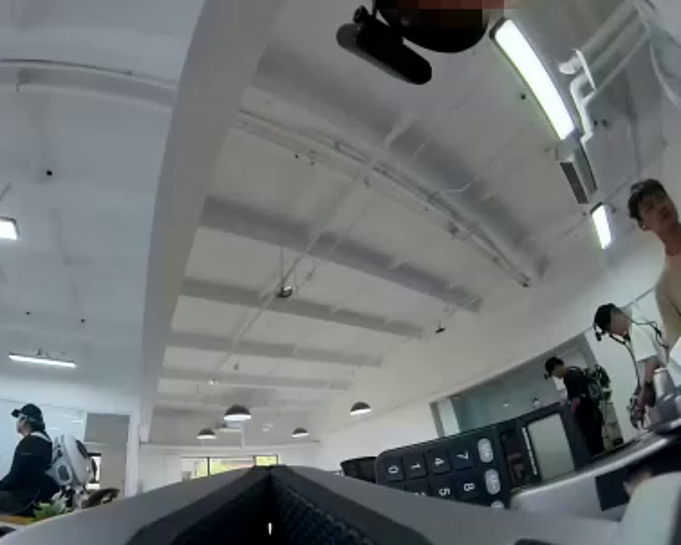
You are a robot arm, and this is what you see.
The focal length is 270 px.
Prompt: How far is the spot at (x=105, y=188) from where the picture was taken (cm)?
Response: Approximately 223 cm.

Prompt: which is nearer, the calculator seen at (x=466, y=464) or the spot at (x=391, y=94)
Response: The calculator seen at (x=466, y=464).

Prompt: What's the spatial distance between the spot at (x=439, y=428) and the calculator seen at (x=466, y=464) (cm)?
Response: Approximately 739 cm.

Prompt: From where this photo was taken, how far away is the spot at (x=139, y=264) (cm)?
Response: Approximately 312 cm.

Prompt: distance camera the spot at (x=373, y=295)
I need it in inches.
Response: Approximately 201 in.

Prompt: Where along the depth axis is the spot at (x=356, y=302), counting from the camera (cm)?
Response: Approximately 519 cm.

